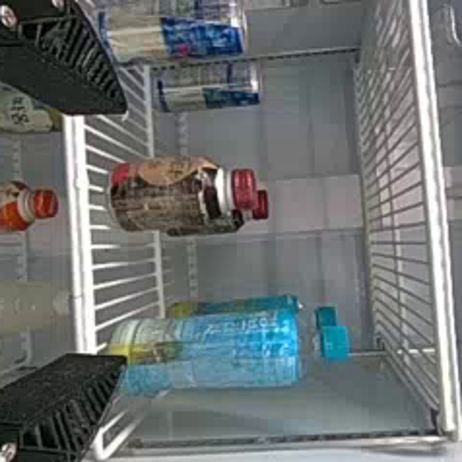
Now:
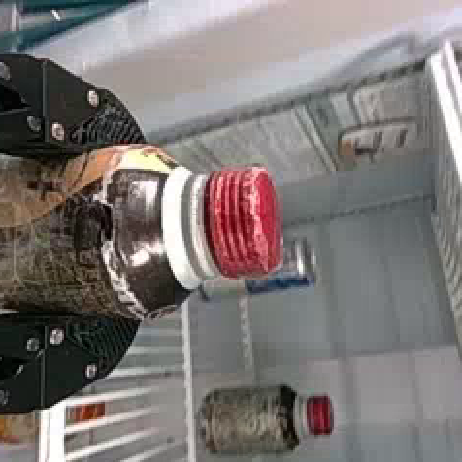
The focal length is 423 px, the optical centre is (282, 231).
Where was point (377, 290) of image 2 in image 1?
[301, 129]
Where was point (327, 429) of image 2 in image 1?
[265, 214]
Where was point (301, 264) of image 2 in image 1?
[255, 82]
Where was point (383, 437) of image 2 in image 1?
[294, 243]
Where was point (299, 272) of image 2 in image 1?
[253, 88]
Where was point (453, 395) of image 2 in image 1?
[351, 210]
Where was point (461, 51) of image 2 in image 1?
out of view
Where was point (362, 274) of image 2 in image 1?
[289, 115]
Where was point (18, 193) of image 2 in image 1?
out of view
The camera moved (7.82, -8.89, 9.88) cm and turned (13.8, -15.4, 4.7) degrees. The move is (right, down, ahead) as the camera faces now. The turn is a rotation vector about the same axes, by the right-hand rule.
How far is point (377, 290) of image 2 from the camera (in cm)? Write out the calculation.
Match in image 1: (301, 129)
Lens distortion: small
With the camera's turn undone = (301, 129) rotated by (-13.8, 15.4, -4.7) degrees = (413, 225)
Disparity in y = 225 − 290 = -65 px
Pixels from centre = 225 − 231 = -6 px
Depth = (focal length × move down − pixels from centre × move ahead) ÷ disparity = (423 × (-8.89) − (-6) × 9.88) ÷ (-65) = (-3760.47 − (-59.28)) ÷ (-65) = -3701.19 ÷ (-65) = 56.9 cm
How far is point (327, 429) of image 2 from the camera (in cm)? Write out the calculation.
Match in image 1: (265, 214)
Lens distortion: small
With the camera's turn undone = (265, 214) rotated by (-13.8, 15.4, -4.7) degrees = (385, 315)
Disparity in y = 315 − 429 = -114 px
Pixels from centre = 315 − 231 = 84 px
Depth = (focal length × move down − pixels from centre × move ahead) ÷ disparity = (423 × (-8.89) − 84 × 9.88) ÷ (-114) = (-3760.47 − 829.92) ÷ (-114) = -4590.39 ÷ (-114) = 40.3 cm
